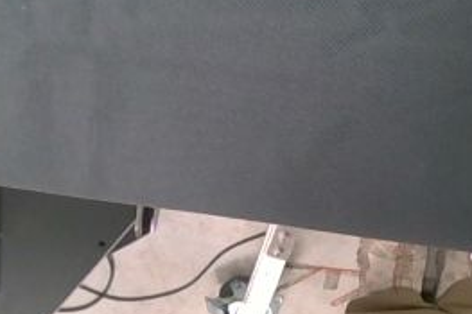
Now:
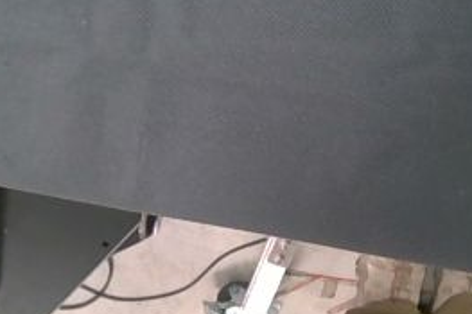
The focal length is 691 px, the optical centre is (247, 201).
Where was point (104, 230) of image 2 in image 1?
[100, 229]
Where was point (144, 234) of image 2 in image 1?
[140, 231]
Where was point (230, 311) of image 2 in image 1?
[233, 306]
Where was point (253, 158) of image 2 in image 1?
[206, 139]
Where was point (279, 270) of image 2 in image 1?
[278, 263]
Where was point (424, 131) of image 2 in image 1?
[377, 103]
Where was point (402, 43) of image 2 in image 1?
[348, 13]
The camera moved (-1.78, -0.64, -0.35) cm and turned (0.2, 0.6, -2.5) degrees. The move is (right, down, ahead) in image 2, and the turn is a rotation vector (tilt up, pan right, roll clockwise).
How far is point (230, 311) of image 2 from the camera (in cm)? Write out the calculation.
Same point in image 1: (233, 306)
Lens distortion: small
Without the rotation = (233, 306) rotated by (-0.2, -0.6, 2.5) degrees = (221, 308)
Parallax in x = 221 - 230 = -9 px, too small to triangulate
Estimated depth ~ 127.1 cm
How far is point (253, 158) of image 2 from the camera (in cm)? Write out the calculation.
Same point in image 1: (206, 139)
Lens distortion: small
Without the rotation = (206, 139) rotated by (-0.2, -0.6, 2.5) degrees = (201, 140)
Parallax in x = 201 - 253 = -52 px
Pixels from centre = 201 - 247 = -46 px
Depth = (focal length * move right - pixels from centre * move ahead) / parallax = (691 * (-1.78) - (-46) * (-0.35)) / (-52) = (-1229.98 - 16.1) / (-52) = -1246.08 / (-52) = 24.0 cm
